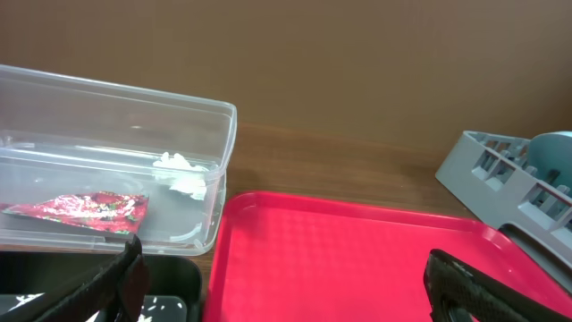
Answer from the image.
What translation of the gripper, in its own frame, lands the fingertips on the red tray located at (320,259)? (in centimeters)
right: 3.8 / down: 17.0 / forward: 17.3

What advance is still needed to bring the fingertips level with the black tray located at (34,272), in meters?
0.092

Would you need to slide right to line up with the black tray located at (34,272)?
no

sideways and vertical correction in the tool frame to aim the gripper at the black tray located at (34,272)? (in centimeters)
left: 19.7 / down: 10.4

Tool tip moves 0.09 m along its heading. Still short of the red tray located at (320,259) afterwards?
yes

